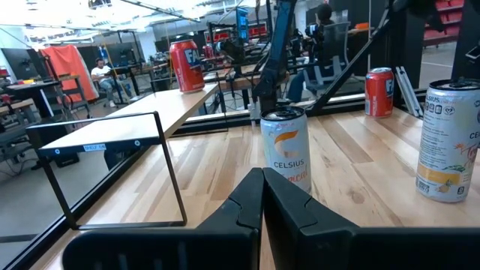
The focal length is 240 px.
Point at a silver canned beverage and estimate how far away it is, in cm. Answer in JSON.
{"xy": [283, 120], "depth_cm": 27.9}
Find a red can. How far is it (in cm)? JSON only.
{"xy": [184, 52], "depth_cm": 57.5}
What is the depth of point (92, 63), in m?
4.027
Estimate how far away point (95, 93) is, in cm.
389.8
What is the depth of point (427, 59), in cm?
392.4
